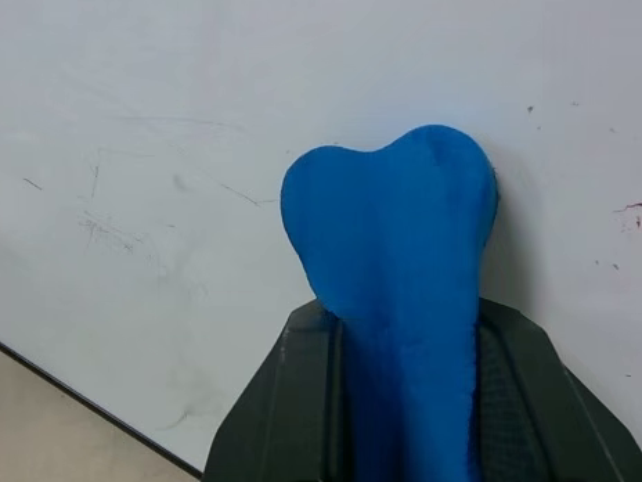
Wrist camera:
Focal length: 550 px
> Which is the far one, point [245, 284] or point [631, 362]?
point [245, 284]
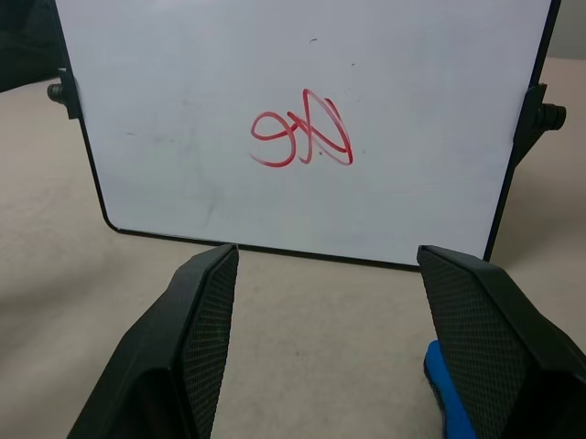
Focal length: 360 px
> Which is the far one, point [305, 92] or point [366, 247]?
point [366, 247]
